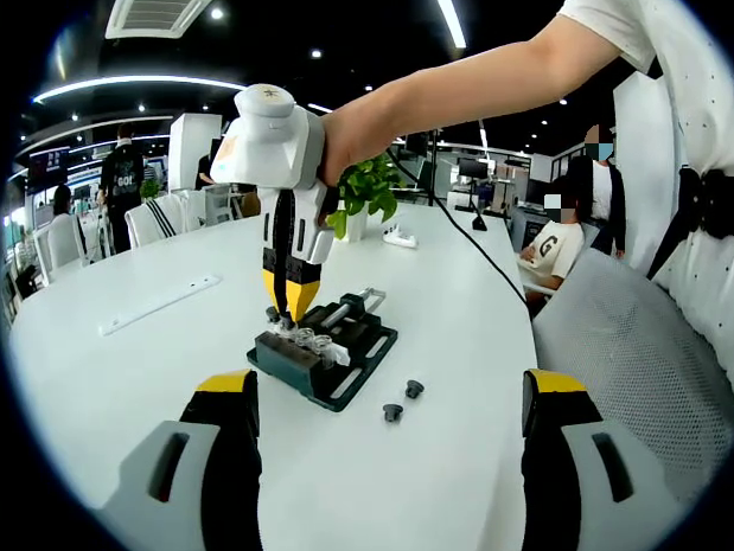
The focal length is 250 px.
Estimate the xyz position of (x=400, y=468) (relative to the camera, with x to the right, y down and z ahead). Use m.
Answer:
(0.023, 0.158, 0.158)

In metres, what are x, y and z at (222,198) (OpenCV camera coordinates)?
(-1.859, -0.955, 2.702)

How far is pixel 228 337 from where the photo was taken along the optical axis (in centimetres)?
30.5

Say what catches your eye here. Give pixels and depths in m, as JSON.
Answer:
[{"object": "green potted plant", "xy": [367, 185], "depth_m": 0.682}]

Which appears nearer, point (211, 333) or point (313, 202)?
point (313, 202)

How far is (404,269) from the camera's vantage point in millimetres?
584

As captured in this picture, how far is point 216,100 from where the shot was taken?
3.544 m

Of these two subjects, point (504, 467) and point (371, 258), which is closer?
point (504, 467)

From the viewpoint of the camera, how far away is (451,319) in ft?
1.251

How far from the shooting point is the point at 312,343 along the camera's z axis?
0.238 metres

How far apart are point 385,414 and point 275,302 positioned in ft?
0.504

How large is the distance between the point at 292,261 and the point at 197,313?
0.269m

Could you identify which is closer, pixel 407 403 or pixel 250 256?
pixel 407 403

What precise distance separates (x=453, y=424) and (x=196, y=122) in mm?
6340

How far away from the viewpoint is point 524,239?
7.394ft

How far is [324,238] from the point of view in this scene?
0.670 ft

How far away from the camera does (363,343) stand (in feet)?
0.970

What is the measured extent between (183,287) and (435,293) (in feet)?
1.715
